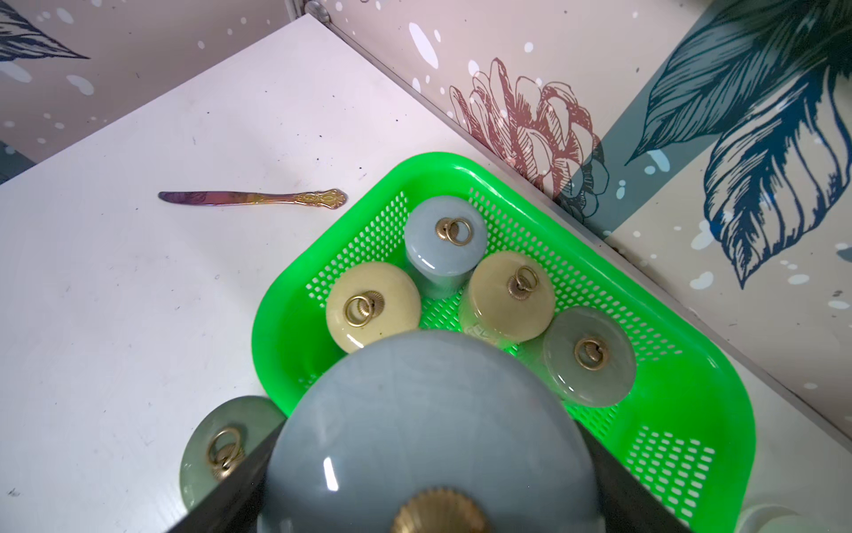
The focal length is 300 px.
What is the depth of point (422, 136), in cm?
44.2
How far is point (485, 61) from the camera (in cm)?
39.7
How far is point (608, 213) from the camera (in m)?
0.411
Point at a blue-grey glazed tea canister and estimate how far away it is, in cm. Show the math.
Location: (445, 226)
Edge pixels: (406, 251), (487, 241)
Size in pixels = sqrt((487 - 406)**2 + (251 - 241)**2) = 82 px
Physical size ~ 7.6 cm
Depth = focal length * physical size / size in pixels = 300 * 7.6 / 82 = 27.8 cm
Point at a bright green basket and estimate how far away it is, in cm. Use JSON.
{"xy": [679, 431], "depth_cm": 27.6}
